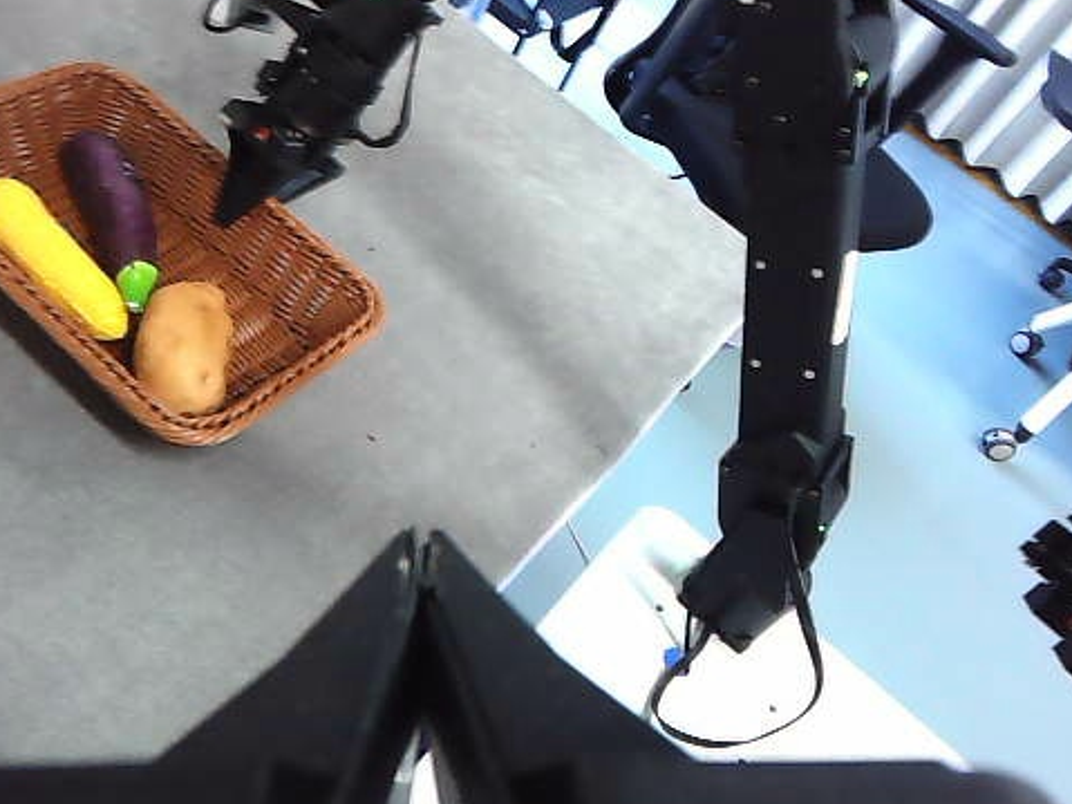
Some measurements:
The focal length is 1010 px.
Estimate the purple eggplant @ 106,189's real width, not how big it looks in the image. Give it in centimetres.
4.1 centimetres
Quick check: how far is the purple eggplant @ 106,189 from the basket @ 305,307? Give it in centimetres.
15.5 centimetres
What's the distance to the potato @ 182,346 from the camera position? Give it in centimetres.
60.7 centimetres
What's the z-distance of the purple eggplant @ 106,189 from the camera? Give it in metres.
0.687 metres
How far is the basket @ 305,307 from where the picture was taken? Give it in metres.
0.694 metres
